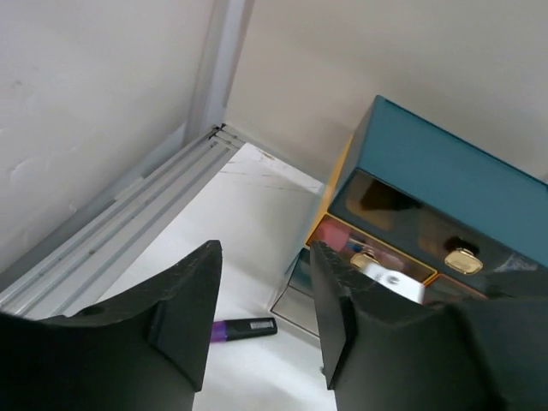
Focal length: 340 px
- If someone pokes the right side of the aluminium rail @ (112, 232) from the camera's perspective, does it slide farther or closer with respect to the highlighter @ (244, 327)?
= farther
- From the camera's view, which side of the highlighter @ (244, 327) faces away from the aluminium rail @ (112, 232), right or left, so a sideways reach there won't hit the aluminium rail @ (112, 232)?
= right
